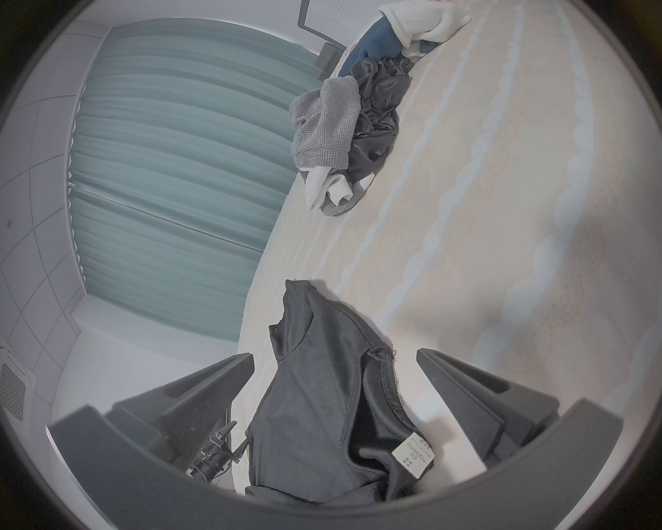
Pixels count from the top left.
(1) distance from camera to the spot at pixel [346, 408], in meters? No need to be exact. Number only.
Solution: 0.13
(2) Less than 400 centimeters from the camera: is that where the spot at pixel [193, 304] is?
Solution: yep
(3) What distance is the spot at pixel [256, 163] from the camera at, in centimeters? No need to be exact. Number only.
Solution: 125
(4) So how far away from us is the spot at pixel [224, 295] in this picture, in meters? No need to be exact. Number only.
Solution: 1.84
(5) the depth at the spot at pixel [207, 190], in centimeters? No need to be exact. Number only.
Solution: 124
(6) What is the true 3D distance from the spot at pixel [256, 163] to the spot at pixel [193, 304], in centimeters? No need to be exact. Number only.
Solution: 172
